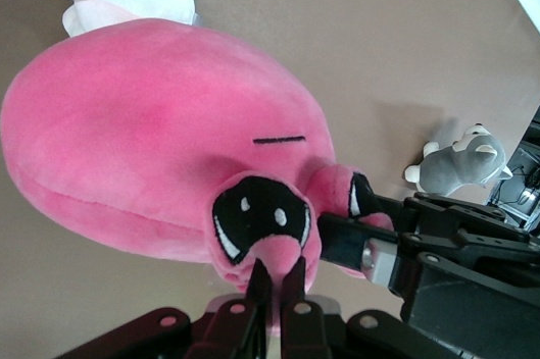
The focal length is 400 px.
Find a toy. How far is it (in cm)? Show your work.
Location: (475, 159)
Endpoints: (404, 176), (502, 148)
Size in the image = √((502 − 404)² + (176 − 148)²) = 102 px
Real size ≈ 20.9 cm
Distance from the camera = focal length × real size ÷ size in the image = 400 × 20.9 ÷ 102 = 82.0 cm
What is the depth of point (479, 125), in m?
0.886
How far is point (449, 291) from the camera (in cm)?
17.6
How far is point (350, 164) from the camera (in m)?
0.783
